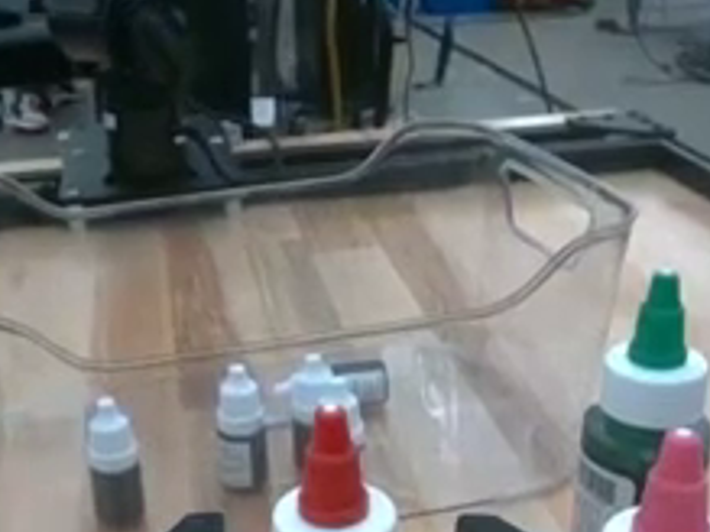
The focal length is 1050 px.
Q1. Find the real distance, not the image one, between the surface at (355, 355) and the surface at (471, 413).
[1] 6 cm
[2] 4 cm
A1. 1

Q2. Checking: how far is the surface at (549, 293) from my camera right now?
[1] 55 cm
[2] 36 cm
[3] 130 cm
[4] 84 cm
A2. 2

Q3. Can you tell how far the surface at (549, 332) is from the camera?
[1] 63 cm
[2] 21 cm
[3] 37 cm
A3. 3

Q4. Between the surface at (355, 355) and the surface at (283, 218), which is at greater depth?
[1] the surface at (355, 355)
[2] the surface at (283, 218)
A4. 2

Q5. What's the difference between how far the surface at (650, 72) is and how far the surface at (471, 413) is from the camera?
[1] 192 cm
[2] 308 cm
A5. 2

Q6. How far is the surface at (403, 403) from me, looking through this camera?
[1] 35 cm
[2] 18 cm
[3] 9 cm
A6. 1

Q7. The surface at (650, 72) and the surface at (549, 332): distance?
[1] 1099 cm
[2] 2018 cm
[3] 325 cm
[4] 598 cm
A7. 3

